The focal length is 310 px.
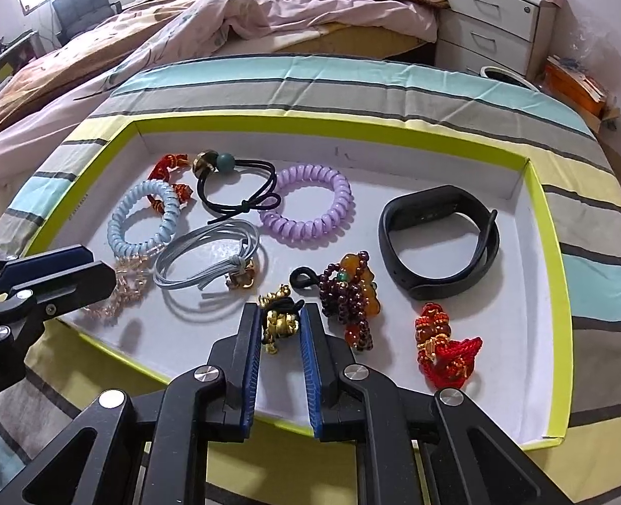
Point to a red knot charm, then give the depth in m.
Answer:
(442,346), 0.111 m

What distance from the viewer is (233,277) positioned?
14.7 cm

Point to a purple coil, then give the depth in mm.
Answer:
[311, 210], 171 mm

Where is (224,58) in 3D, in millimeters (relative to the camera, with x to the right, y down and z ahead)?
(-96, -228, 303)

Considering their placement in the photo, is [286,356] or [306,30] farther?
[306,30]

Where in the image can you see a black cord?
(278, 326)

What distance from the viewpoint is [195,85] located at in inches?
11.10

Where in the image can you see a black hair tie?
(230, 195)

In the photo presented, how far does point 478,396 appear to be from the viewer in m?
0.111

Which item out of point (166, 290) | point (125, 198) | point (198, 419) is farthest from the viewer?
point (125, 198)

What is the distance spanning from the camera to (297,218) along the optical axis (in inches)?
6.64

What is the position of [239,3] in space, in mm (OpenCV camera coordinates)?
(-152, -588, 545)

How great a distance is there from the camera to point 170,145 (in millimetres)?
205

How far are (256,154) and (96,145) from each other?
182mm

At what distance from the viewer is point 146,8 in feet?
3.906

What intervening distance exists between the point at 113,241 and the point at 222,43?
26.85 inches

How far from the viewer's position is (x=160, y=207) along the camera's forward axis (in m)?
0.174

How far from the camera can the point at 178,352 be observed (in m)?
0.130

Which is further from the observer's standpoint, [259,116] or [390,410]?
[259,116]

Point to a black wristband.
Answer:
(396, 250)

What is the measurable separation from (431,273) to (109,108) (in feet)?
1.234

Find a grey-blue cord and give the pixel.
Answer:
(205, 261)

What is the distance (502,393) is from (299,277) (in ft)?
0.371
